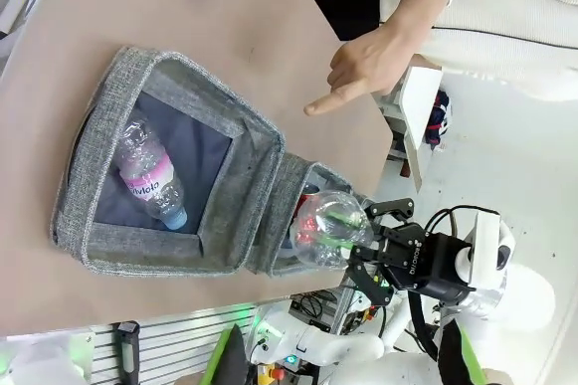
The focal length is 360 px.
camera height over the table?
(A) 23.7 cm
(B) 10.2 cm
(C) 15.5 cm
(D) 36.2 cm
(D)
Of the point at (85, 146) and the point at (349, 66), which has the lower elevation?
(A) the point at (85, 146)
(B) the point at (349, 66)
(A)
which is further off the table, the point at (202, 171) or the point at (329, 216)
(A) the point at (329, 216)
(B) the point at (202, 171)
(A)
